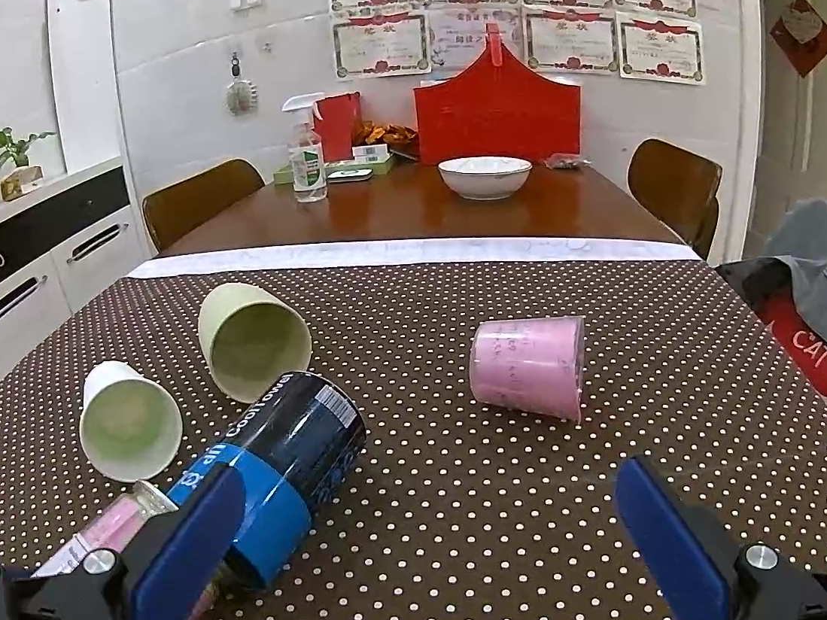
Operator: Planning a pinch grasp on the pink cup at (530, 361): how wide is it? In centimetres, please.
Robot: 7.1
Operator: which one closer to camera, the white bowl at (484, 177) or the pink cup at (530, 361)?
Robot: pink cup
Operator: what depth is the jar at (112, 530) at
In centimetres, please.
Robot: 15.1
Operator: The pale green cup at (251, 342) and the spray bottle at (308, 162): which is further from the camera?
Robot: spray bottle
